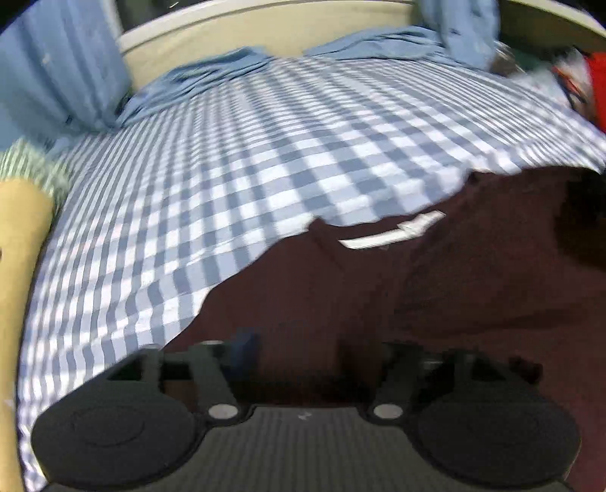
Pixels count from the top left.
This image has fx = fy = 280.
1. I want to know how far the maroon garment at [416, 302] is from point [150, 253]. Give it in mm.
Approximately 265mm
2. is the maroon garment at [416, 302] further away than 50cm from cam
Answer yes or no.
No
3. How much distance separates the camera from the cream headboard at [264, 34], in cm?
Approximately 71.1cm
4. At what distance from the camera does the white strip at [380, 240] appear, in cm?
Approximately 23.5cm
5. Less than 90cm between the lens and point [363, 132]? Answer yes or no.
Yes
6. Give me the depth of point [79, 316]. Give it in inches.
Approximately 9.1in
